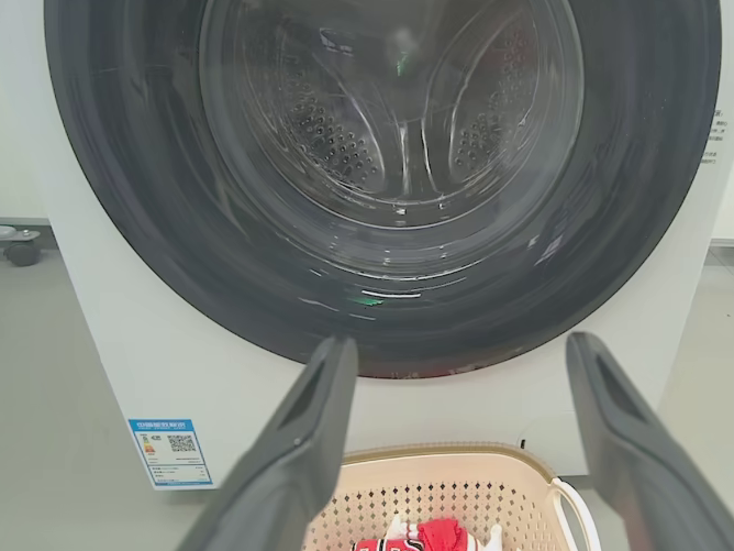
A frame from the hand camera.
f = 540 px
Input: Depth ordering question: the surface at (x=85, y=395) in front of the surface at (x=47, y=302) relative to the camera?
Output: yes
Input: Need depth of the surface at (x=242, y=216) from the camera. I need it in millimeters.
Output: 475 millimeters
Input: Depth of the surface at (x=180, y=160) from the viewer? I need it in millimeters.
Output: 448 millimeters
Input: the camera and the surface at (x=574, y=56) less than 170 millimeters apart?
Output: no
